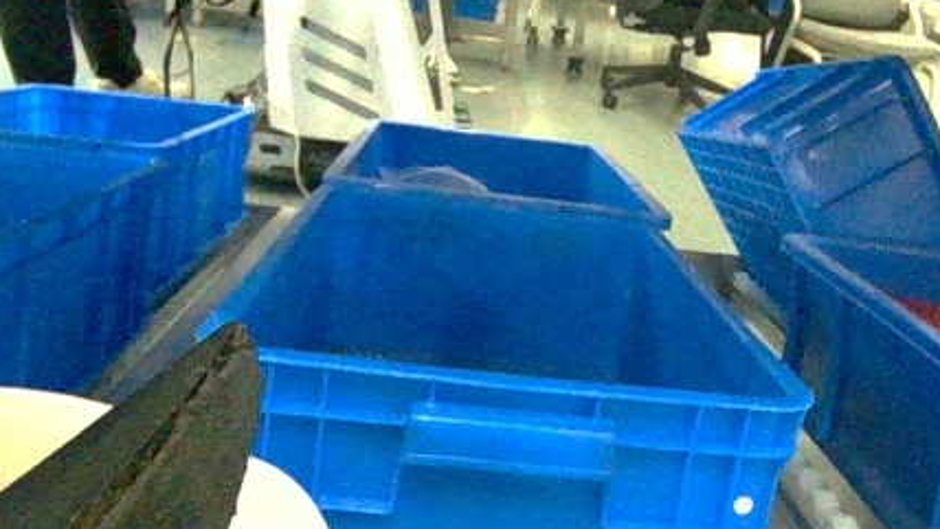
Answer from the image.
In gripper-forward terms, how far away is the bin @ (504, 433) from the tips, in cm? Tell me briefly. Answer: The bin @ (504, 433): 22.9 centimetres.
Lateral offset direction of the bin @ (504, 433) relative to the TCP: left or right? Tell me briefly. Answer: The bin @ (504, 433)? left.
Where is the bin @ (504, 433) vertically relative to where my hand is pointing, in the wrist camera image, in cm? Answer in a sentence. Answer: Go 25.8 centimetres down.
